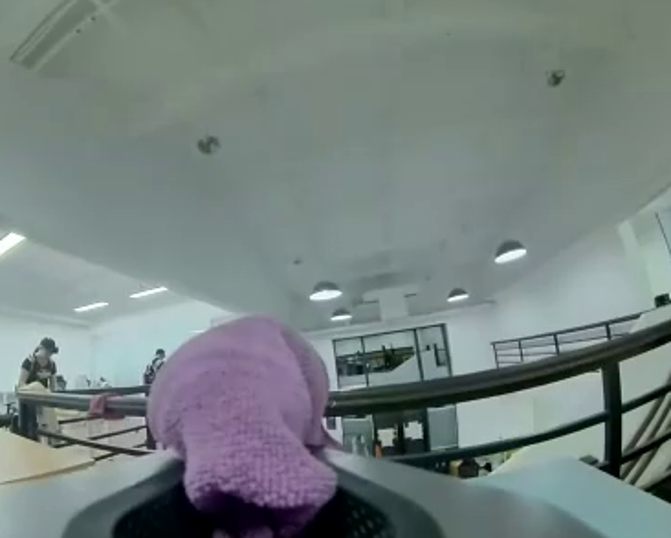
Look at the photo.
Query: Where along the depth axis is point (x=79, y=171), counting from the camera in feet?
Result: 5.7
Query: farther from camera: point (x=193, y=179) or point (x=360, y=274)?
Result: point (x=360, y=274)
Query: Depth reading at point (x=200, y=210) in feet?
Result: 10.8
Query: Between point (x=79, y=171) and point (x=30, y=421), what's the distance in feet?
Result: 6.9
